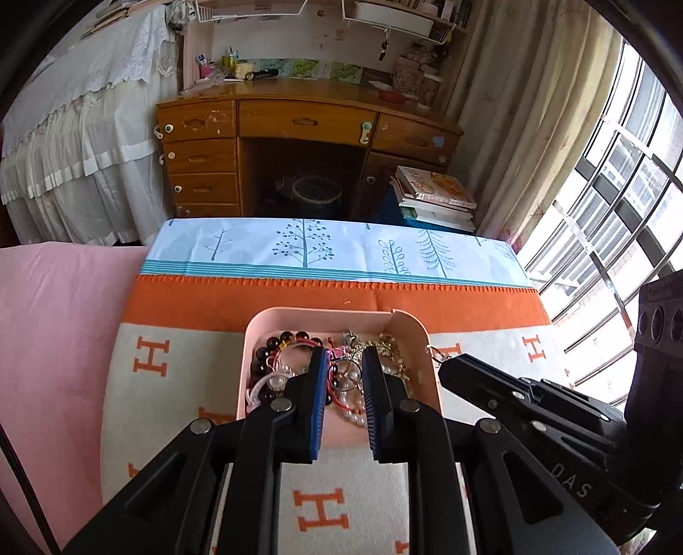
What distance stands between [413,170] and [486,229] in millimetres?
309

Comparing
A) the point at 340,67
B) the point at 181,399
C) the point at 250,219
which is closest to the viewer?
the point at 181,399

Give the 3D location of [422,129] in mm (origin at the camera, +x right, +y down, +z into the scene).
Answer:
(304, -586, 801)

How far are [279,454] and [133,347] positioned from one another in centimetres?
27.9

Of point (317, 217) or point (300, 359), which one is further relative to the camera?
point (317, 217)

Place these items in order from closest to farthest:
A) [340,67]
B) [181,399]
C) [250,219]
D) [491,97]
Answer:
[181,399], [250,219], [491,97], [340,67]

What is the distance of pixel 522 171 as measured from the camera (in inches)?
21.20

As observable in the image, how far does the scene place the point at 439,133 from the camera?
0.809m

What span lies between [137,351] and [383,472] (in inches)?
11.63

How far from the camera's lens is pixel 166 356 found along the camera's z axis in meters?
0.236

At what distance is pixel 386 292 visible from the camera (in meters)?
0.338

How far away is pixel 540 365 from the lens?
0.998 feet

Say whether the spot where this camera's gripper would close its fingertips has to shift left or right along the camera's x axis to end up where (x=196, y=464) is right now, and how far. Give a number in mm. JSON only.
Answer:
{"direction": "left", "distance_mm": 36}

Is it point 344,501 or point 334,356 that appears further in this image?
point 334,356

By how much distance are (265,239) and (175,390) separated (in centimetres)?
23.6

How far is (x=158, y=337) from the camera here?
9.67 inches

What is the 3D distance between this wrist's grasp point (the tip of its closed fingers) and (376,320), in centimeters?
14.6

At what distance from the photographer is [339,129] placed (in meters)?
0.808

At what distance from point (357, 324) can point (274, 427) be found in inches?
8.36

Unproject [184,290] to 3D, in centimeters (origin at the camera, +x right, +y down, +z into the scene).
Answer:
(-19.4, 0.1, 28.8)

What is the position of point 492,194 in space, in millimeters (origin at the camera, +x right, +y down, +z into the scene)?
(501, -313, 717)

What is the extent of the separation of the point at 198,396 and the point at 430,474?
0.246 m

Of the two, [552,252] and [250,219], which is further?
[552,252]

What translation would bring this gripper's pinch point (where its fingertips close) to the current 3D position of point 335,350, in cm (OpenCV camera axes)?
(-0.5, 2.9, 14.1)

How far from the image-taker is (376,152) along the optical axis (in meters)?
0.886

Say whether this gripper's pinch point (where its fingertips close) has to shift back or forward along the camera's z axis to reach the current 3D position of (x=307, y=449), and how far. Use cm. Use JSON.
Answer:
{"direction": "back", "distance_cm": 6.7}

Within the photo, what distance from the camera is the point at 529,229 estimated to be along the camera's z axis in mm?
588
